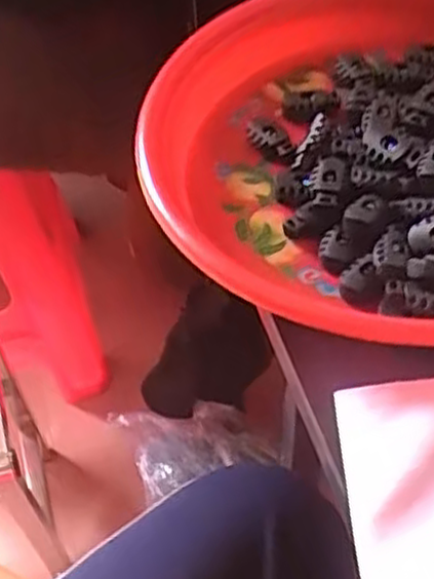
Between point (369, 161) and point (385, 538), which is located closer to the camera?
point (385, 538)

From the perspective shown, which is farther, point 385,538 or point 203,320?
point 203,320

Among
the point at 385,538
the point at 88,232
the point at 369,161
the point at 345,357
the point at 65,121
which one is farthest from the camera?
the point at 88,232

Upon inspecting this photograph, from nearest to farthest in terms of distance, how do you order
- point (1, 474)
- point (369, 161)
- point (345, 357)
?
point (345, 357), point (369, 161), point (1, 474)

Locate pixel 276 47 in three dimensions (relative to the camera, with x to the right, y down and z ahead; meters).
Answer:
(0.032, -0.123, 0.438)

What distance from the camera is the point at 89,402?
131.3 centimetres

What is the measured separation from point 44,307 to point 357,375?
0.868 metres

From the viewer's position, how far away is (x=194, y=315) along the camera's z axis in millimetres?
895

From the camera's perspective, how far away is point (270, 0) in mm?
431

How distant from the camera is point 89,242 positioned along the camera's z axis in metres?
1.499

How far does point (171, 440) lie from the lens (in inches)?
42.43

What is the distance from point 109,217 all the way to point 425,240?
1193 millimetres

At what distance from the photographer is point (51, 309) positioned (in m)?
1.119

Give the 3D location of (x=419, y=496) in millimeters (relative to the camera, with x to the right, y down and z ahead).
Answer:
(72, 73, 266)

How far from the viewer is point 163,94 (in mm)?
389

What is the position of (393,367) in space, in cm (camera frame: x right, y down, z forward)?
(6.7, 3.0, 29.5)

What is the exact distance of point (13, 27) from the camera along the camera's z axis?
2.918 ft

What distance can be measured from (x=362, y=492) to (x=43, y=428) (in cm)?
97.3

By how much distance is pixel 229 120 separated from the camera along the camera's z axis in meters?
0.416

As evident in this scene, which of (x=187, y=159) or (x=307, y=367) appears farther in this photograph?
(x=187, y=159)

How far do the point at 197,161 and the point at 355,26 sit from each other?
0.410 feet

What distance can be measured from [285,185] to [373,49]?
0.429 feet

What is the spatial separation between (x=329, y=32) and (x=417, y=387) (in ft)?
0.742
